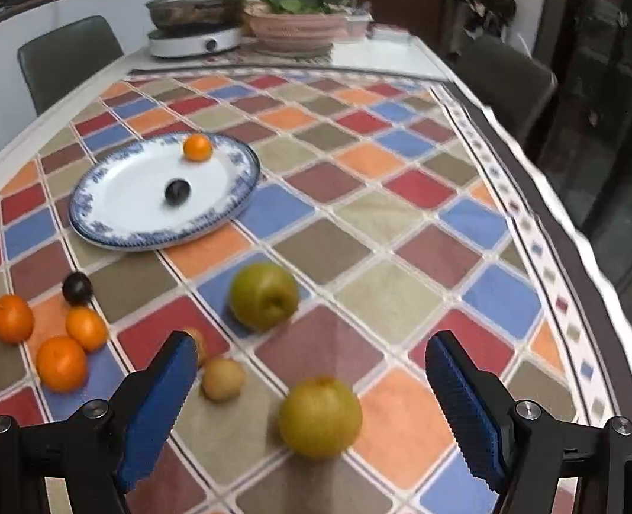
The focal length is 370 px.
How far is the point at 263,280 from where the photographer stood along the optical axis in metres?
0.23

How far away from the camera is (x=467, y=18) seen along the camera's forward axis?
5.652 feet

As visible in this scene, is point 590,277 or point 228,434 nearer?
point 228,434

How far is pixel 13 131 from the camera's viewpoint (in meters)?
0.87

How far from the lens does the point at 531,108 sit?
550 millimetres

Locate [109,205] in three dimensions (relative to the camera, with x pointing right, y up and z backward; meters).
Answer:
(-0.220, 0.052, -0.341)

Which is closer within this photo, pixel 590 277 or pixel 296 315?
pixel 296 315

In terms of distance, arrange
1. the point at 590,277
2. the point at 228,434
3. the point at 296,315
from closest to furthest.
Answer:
1. the point at 228,434
2. the point at 296,315
3. the point at 590,277

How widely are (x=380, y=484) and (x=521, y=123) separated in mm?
637

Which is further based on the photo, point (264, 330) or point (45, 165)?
point (45, 165)

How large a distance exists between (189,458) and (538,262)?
349mm

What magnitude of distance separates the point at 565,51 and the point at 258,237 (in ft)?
6.23

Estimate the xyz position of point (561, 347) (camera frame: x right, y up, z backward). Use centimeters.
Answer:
(20.8, -8.0, -25.3)

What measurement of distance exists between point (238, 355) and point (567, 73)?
1998 mm

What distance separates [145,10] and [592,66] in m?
2.31

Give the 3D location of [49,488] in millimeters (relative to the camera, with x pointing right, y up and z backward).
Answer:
(-171, -155, -153)

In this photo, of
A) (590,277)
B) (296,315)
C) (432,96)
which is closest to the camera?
(296,315)

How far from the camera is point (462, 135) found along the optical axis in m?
0.50

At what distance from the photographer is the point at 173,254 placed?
30.5cm

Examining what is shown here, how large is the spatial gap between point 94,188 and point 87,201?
2.7 centimetres

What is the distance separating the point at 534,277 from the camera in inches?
12.09

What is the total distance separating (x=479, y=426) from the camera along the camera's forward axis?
0.07 meters

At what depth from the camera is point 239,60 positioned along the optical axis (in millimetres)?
717
